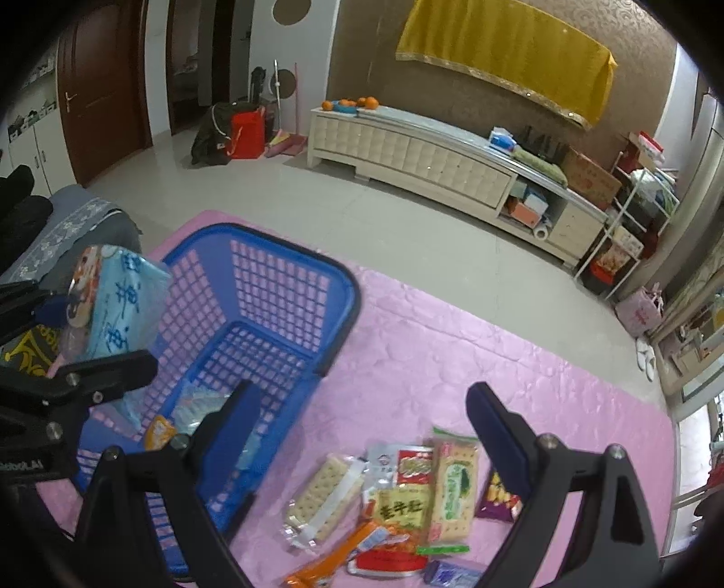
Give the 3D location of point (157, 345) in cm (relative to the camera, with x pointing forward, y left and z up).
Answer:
(20.9, 19.6, -3.6)

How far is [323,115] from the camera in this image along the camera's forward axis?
3.919ft

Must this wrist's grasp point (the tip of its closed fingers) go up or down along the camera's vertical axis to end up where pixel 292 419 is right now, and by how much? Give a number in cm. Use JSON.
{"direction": "down", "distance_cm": 2.6}

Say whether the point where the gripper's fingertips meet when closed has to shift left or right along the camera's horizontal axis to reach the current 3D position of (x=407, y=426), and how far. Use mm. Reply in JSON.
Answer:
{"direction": "right", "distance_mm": 44}

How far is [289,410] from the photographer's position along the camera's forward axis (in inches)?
5.74

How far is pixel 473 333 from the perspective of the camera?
35.5cm

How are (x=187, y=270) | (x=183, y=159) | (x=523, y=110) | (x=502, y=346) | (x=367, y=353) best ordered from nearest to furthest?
(x=187, y=270) → (x=367, y=353) → (x=502, y=346) → (x=523, y=110) → (x=183, y=159)

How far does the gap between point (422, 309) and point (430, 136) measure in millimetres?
1126

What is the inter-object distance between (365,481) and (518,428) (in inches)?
7.96

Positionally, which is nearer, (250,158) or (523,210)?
(523,210)

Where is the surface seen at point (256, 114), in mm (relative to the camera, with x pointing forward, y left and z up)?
(1297, 653, 1180)

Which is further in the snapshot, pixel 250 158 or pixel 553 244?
pixel 250 158

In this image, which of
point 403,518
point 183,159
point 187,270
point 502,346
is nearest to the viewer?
point 403,518

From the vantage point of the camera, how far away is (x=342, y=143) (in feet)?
4.27

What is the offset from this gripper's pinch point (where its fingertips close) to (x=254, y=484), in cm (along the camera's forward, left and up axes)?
(-1.2, 5.9, -5.7)

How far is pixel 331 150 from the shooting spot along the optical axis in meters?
1.35

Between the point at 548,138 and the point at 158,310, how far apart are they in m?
1.74

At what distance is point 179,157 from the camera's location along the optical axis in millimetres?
1527

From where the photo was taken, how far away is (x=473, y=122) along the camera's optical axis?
1.23 m

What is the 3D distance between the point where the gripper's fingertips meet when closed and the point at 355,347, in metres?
0.19

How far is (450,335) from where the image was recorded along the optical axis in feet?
1.14

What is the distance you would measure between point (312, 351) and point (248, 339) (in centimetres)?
7.9

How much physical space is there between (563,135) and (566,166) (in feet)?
0.79

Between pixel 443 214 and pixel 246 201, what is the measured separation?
99.0 centimetres

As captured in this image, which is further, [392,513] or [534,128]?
[534,128]

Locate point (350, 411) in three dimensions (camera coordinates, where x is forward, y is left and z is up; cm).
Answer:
(27.0, 1.3, -10.6)

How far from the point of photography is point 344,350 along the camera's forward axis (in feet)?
1.03
